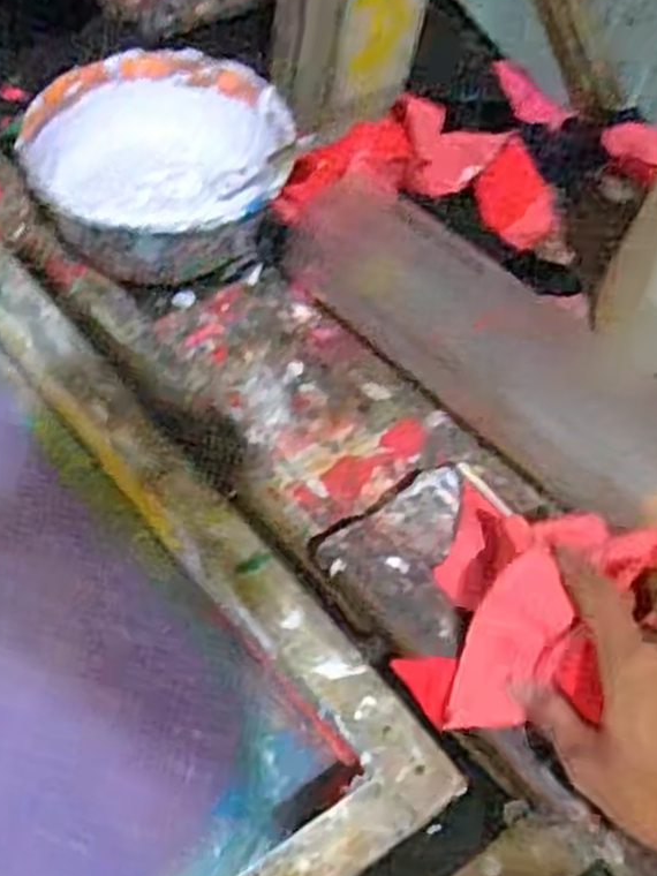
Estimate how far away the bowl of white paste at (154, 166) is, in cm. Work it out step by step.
Endpoints: (13, 149), (296, 149)
True size ≈ 19.3 cm
Size in pixels = 296 − 13 = 283 px
Focal length ≈ 920 px
Distance = focal length × true size ÷ size in pixels = 920 × 19.3 ÷ 283 = 62.7 cm
